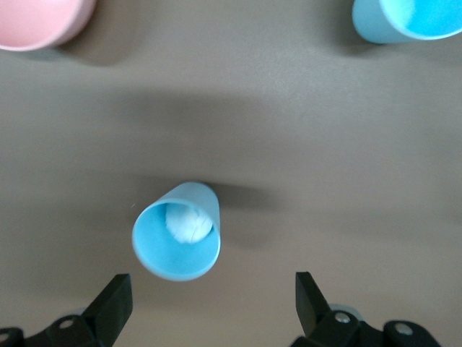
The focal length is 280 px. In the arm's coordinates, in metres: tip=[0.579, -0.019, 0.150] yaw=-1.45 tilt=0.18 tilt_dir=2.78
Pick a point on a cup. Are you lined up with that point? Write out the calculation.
Cup: at (380, 21)
Where the gripper would land: (233, 189)
Offset right in the image: about 0.114 m
Offset up in the image: about 0.153 m
Image right, in the arm's axes = (cos(yaw), sin(yaw)) = (cos(-1.45), sin(-1.45)) = (0.121, -0.993)
Image up, in the arm's axes = (-sin(yaw), cos(yaw)) = (0.993, 0.121)
Move = offset right * image right + offset up * image up = 0.114 * (0.121, -0.993) + 0.153 * (0.993, 0.121) = (0.166, -0.095) m
Target = tip + move = (0.579, -0.019) + (0.166, -0.095) = (0.745, -0.114) m
Distance to move = sqrt(0.166^2 + (-0.095)^2) = 0.191 m
Lined up (within 0.02 m)? 0.191 >= 0.02, so no
